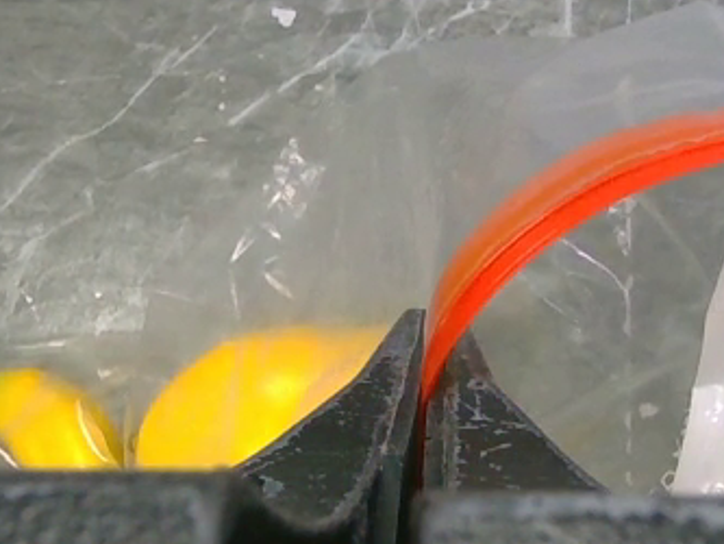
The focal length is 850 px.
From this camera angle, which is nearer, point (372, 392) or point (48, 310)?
point (372, 392)

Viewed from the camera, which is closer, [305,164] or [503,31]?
[305,164]

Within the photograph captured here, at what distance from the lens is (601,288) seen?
379 mm

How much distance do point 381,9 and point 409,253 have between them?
0.139 m

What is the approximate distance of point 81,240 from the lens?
377 mm

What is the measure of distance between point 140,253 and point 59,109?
0.082m

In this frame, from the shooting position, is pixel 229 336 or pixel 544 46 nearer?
pixel 229 336

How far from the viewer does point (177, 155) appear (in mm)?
396

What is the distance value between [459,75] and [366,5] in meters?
0.062

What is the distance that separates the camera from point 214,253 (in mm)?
377

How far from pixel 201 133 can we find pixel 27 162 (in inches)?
2.93

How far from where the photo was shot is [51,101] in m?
0.403

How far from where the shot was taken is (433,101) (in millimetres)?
414

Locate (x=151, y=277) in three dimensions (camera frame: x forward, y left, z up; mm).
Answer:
(371, 87, -2)

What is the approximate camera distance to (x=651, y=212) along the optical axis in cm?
39.7

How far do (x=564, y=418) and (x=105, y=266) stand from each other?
0.203 m

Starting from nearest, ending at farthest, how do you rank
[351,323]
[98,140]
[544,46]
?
[351,323], [98,140], [544,46]

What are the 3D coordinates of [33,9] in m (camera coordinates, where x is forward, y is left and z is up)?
(0.422, 0.156, 0.126)

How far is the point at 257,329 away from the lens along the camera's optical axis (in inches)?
14.38

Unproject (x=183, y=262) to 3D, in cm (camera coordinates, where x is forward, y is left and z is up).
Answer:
(37.5, 7.5, 0.5)

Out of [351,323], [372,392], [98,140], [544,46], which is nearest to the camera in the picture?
[372,392]

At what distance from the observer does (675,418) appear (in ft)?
1.168

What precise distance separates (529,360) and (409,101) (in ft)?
0.459
